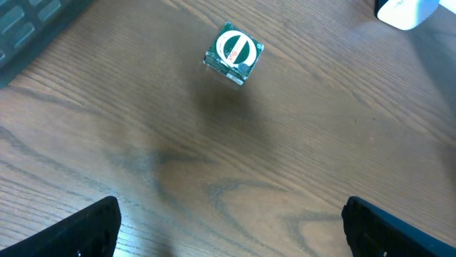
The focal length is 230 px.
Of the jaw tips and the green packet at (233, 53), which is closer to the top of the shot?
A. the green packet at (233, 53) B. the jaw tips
A
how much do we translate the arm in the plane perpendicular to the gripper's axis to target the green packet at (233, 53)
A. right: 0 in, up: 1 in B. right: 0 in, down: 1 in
A
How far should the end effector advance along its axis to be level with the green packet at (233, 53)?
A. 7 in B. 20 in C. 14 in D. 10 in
D
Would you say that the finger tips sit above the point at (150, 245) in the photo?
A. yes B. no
A
